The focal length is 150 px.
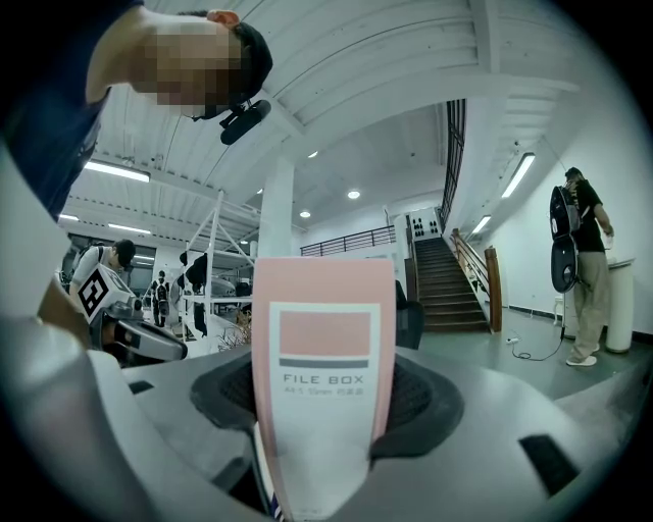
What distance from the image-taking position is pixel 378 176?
15.583 feet

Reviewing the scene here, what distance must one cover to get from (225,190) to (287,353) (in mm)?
3069

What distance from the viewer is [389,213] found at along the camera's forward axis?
564.6 centimetres

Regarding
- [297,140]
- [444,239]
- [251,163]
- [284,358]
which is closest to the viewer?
[284,358]

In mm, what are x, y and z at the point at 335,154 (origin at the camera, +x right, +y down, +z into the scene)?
(232, -3131, 3803)

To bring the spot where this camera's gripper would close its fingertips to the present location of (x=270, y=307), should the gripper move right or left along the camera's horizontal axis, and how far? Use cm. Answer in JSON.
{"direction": "left", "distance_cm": 2.0}

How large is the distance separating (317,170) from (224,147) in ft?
11.346

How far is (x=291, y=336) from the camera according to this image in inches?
2.76

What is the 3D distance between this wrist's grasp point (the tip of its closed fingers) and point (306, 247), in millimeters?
7172

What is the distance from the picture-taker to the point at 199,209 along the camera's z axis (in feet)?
8.599

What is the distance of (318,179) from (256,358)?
5.571m

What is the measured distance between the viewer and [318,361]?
69 millimetres

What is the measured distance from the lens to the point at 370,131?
10.156 feet

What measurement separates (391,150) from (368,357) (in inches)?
206.93

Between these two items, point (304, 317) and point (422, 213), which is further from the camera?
point (422, 213)

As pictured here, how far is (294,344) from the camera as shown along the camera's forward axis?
0.070 m

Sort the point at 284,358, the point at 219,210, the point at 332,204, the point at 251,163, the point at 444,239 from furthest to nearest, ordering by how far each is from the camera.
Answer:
the point at 332,204 > the point at 444,239 > the point at 251,163 > the point at 219,210 > the point at 284,358

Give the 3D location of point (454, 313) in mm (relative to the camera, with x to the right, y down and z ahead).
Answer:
(2312, 877, 2262)

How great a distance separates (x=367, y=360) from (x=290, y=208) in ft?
5.488

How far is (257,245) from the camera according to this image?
1.551m

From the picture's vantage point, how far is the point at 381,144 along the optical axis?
137.04 inches

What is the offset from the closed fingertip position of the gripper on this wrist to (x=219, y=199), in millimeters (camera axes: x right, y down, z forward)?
(-952, -645, 1053)

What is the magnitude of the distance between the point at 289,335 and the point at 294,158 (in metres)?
1.938

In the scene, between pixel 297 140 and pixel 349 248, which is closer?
pixel 297 140

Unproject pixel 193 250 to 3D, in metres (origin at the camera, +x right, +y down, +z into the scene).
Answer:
(-2.374, -0.266, 2.235)

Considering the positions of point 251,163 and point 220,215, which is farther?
point 251,163

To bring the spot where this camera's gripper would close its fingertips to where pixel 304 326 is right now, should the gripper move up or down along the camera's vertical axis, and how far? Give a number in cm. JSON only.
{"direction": "up", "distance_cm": 2.3}
